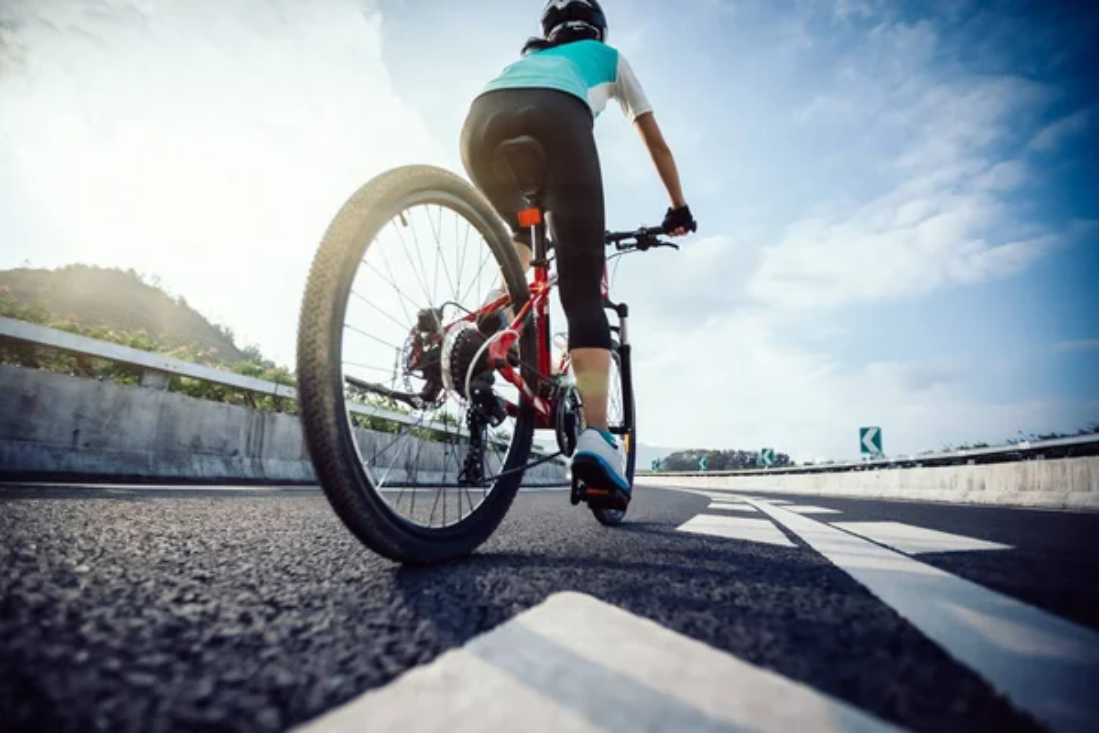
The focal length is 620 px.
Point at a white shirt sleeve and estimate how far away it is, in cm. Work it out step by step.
Position in the image: (629, 92)
Edge pixels: (620, 54), (638, 116)
Apparent size = √((638 − 620)² + (116 − 54)²) = 65 px
Actual size ≈ 16.1 cm
Distance from the camera = focal length × actual size ÷ apparent size = 620 × 16.1 ÷ 65 = 153.6 cm
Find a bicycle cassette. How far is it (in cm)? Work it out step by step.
Position in the image: (464, 358)
Edge pixels: (462, 396), (467, 323)
Apparent size = √((467 − 462)² + (396 − 323)²) = 73 px
Actual size ≈ 14.9 cm
Distance from the camera = focal length × actual size ÷ apparent size = 620 × 14.9 ÷ 73 = 126.5 cm
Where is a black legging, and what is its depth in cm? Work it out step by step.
Position in the image: (559, 191)
Edge pixels: (511, 90), (609, 347)
Apparent size = √((609 − 511)² + (347 − 90)²) = 275 px
Actual size ≈ 60.3 cm
Distance from the camera = focal length × actual size ÷ apparent size = 620 × 60.3 ÷ 275 = 135.9 cm
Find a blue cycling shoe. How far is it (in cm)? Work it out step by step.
Position in the image: (601, 470)
Edge pixels: (588, 427), (614, 508)
Apparent size = √((614 − 588)² + (508 − 427)²) = 85 px
Actual size ≈ 17.2 cm
Distance from the camera = focal length × actual size ÷ apparent size = 620 × 17.2 ÷ 85 = 125.5 cm
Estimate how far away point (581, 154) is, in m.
1.347
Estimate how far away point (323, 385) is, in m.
0.900
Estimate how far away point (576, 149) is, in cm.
134.0
